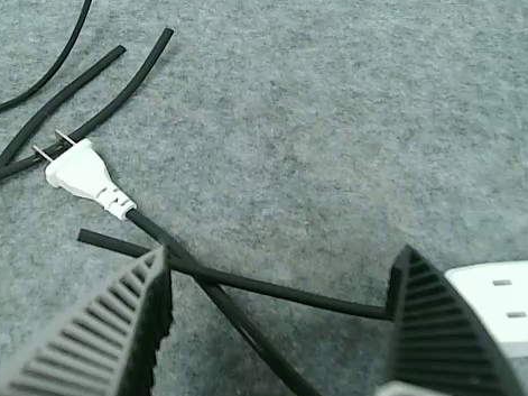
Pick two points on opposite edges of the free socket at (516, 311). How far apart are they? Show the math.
Actual size: about 3.2 cm
Opposite edges: (513, 262), (519, 357)
Apparent size = sqrt((519 - 513)^2 + (357 - 262)^2) = 95 px
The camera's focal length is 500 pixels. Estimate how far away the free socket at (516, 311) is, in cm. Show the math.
Distance = focal length * actual size / apparent size = 500 * 3.2 / 95 = 16.8 cm
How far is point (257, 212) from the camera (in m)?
0.215
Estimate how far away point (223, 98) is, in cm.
25.6
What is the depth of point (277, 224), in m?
0.212
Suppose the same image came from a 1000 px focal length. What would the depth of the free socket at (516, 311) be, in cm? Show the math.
Distance = focal length * actual size / apparent size = 1000 * 3.2 / 95 = 33.7 cm
